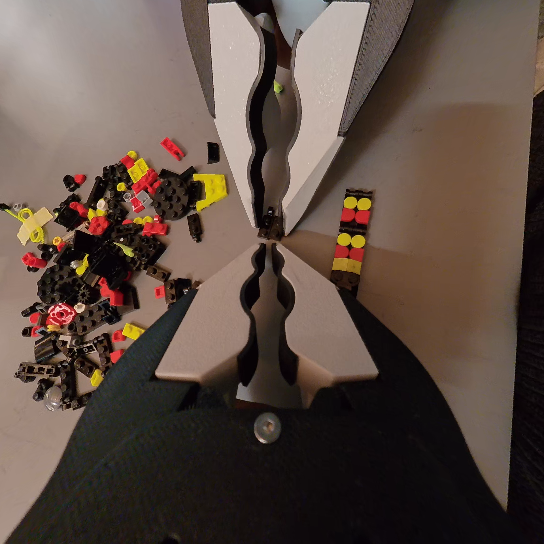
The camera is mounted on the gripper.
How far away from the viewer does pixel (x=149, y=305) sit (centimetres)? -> About 16.2 centimetres from the camera.
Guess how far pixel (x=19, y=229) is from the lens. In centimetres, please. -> Depth: 20.0 centimetres.
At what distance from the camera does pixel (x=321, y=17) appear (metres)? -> Somewhere near 0.086 metres.
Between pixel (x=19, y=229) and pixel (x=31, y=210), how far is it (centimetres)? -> It's about 1.9 centimetres.
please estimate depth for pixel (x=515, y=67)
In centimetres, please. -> Somewhere near 14.9 centimetres.
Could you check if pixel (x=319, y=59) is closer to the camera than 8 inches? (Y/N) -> Y
